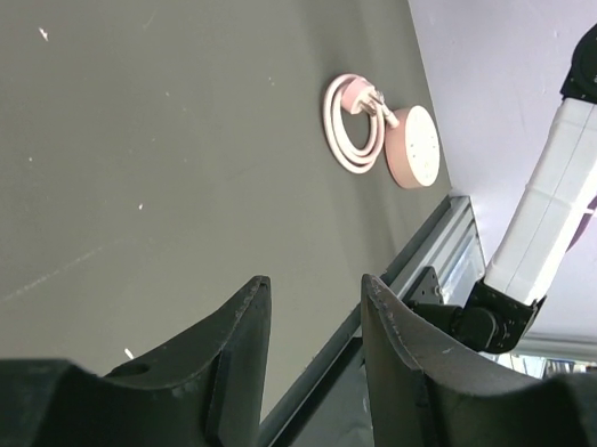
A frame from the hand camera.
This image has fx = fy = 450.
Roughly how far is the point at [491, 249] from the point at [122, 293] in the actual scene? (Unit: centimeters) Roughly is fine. 68
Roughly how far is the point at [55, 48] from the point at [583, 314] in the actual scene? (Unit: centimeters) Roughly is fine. 82
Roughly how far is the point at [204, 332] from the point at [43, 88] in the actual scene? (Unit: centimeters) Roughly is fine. 21
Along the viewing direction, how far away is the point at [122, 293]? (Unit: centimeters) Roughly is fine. 27
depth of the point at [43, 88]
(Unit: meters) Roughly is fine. 0.24
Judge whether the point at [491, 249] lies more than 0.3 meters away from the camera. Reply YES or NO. YES.
